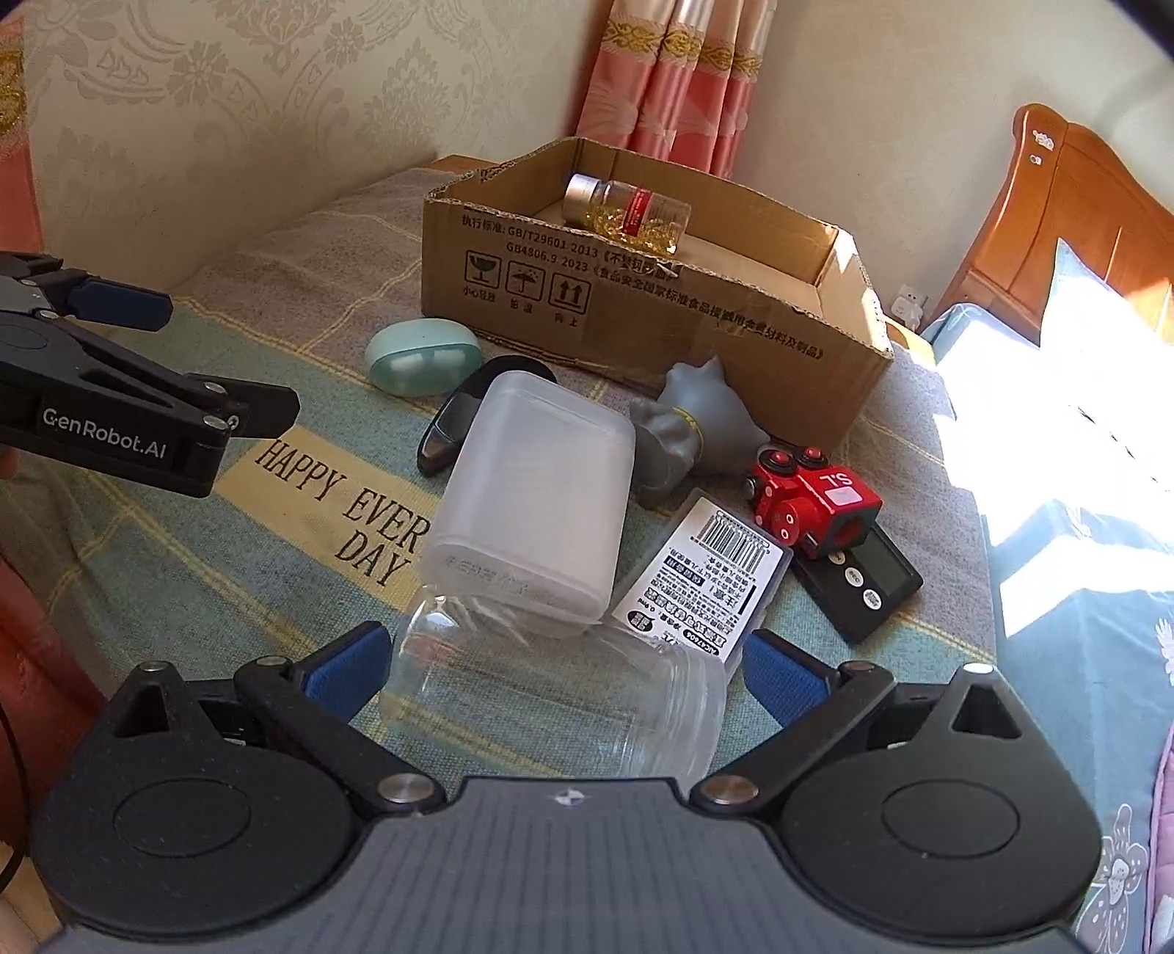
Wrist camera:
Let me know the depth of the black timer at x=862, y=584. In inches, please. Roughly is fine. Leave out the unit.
9

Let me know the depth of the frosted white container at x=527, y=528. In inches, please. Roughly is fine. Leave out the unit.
7

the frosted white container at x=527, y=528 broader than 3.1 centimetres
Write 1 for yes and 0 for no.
1

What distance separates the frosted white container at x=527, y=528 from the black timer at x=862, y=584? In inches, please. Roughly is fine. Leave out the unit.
6

